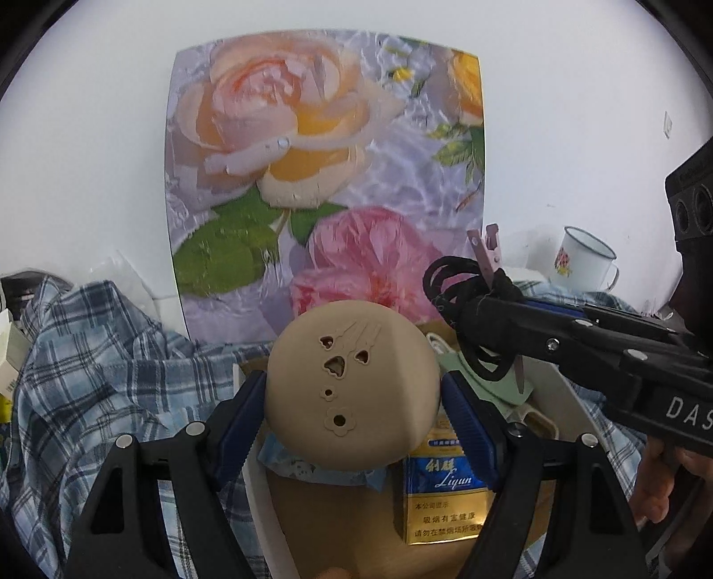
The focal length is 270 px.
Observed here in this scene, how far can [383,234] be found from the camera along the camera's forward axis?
0.749ft

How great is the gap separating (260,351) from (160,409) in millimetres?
105

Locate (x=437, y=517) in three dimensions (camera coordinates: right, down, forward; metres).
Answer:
(0.046, 0.123, 0.116)

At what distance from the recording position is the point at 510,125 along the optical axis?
0.894 ft

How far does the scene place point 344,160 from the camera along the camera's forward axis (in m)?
0.20

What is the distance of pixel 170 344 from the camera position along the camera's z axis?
20.8 cm

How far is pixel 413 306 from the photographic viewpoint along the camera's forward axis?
0.26 metres

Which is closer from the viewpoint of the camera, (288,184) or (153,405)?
(153,405)

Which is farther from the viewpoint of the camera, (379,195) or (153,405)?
(379,195)

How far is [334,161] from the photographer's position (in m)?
0.20

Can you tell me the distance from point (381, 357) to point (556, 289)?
0.962 ft

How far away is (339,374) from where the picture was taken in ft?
0.40

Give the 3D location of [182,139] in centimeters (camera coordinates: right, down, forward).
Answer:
(-14.4, -13.2, 16.4)

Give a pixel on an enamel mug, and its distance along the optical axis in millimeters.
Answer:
(584, 258), 296 millimeters

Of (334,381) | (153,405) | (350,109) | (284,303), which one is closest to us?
(334,381)

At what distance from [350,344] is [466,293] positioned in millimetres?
58

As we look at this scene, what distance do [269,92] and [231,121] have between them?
3.8cm

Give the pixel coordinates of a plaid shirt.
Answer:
(112, 356)

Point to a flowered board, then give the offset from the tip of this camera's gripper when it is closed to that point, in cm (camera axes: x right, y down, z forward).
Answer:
[321,178], offset (-2.7, -13.1, 7.1)

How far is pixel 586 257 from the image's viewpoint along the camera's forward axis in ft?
0.96
